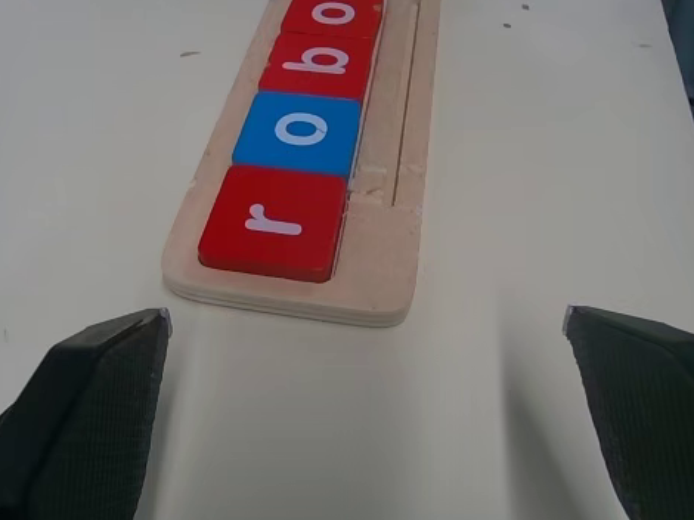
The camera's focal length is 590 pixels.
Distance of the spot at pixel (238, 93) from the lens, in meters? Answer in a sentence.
From the lens, the spot at pixel (238, 93) is about 0.177 meters away.

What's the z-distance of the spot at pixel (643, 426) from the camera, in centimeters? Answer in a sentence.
The spot at pixel (643, 426) has a depth from the camera of 8.2 centimeters.

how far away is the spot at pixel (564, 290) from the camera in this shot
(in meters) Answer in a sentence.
The spot at pixel (564, 290) lies at roughly 0.140 meters from the camera.

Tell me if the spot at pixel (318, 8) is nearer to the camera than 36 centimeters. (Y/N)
Y

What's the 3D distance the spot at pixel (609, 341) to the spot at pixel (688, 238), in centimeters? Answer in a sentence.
The distance from the spot at pixel (609, 341) to the spot at pixel (688, 238) is 7.8 centimeters.

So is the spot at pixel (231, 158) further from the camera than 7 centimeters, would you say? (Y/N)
Y

